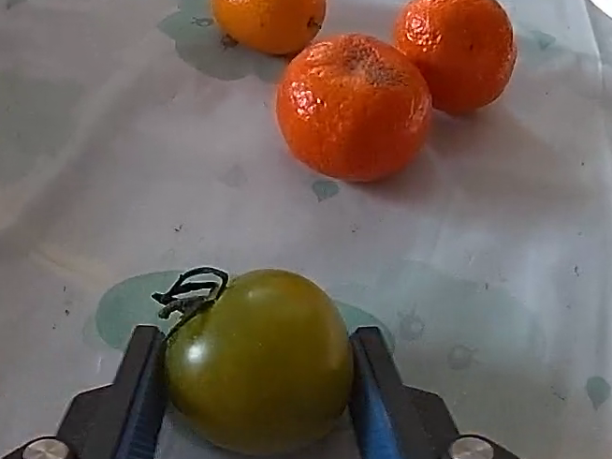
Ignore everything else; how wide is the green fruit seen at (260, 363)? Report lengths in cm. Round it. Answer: Approximately 3 centimetres.
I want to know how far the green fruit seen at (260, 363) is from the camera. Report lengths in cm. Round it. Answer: That's 9 centimetres.
